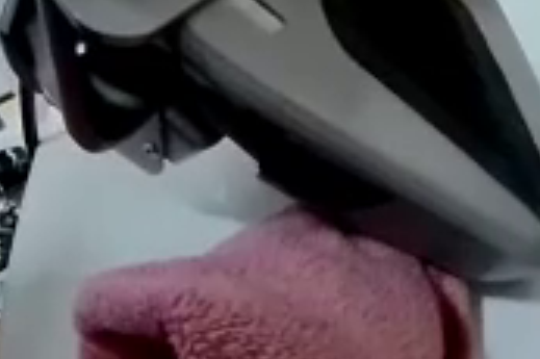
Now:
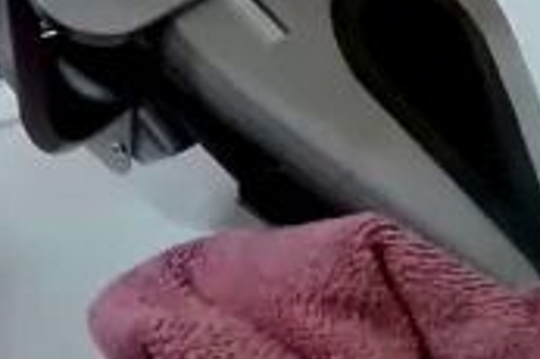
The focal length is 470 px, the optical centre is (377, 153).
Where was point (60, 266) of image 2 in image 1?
[134, 236]
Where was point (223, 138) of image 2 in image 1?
moved
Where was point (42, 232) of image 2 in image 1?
[113, 211]
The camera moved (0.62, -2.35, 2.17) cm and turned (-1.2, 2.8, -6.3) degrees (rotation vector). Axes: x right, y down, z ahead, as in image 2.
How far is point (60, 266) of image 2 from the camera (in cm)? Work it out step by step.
Same point in image 1: (134, 236)
Lens distortion: too large to triangulate
Estimated depth ≈ 15.4 cm
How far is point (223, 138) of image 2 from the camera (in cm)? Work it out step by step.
Same point in image 1: it moved, so can't triangulate
Estimated depth ≈ 8.9 cm
